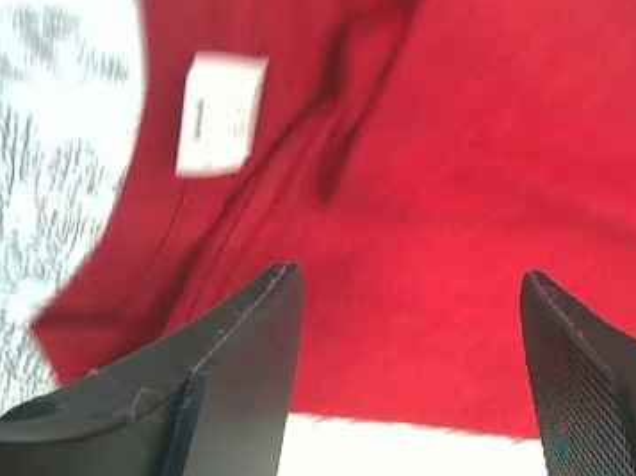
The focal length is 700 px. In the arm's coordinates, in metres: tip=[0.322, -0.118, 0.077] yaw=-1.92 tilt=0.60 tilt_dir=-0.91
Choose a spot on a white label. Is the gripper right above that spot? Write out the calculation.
White label: pixel (225, 82)
Going straight down, the gripper lands at: (341, 199)
Offset right in the picture ≈ -0.029 m
Offset up in the picture ≈ 0.035 m
Picture right, in the arm's axes = (cos(yaw), sin(yaw)) = (cos(-1.92), sin(-1.92)) = (-0.342, -0.940)
Picture up, in the arm's axes = (-sin(yaw), cos(yaw)) = (0.940, -0.342)
Move = offset right × picture right + offset up × picture up = -0.029 × (-0.342, -0.940) + 0.035 × (0.940, -0.342) = (0.043, 0.015) m
Target = tip + move = (0.322, -0.118) + (0.043, 0.015) = (0.365, -0.103) m
Length of the move = √(0.043² + 0.015²) = 0.046 m
Lined up (within 0.02 m)? 0.046 ≥ 0.02, so no
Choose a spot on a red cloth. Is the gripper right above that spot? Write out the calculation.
Red cloth: pixel (594, 32)
Going straight down, the gripper lands at: (341, 199)
Offset right in the picture ≈ 0.069 m
Offset up in the picture ≈ 0.044 m
Picture right, in the arm's axes = (cos(yaw), sin(yaw)) = (cos(-1.92), sin(-1.92)) = (-0.342, -0.940)
Picture up, in the arm's axes = (-sin(yaw), cos(yaw)) = (0.940, -0.342)
Move = offset right × picture right + offset up × picture up = 0.069 × (-0.342, -0.940) + 0.044 × (0.940, -0.342) = (0.018, -0.080) m
Target = tip + move = (0.322, -0.118) + (0.018, -0.080) = (0.340, -0.198) m
Length of the move = √(0.018² + (-0.080)²) = 0.082 m
Lined up (within 0.02 m)? 0.082 ≥ 0.02, so no
